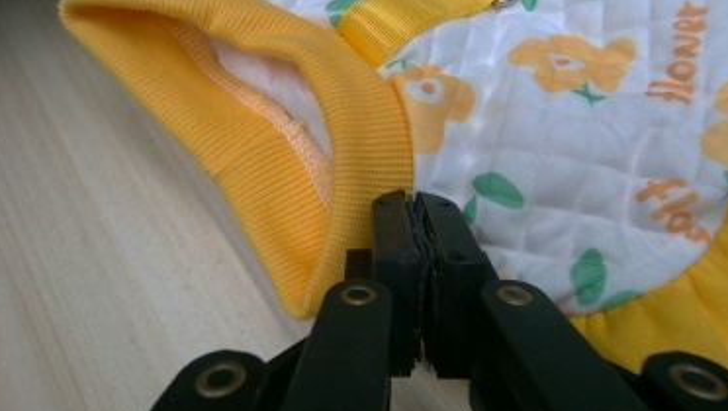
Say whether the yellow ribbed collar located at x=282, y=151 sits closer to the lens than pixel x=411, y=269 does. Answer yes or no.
No.
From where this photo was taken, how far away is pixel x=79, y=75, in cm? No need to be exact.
It's about 17 centimeters away.
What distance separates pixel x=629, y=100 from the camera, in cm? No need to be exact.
10 centimeters from the camera.
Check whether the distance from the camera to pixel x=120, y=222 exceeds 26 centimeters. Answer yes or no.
No.
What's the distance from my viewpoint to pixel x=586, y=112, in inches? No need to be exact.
Maybe 4 inches.
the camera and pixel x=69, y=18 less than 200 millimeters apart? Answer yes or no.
Yes.
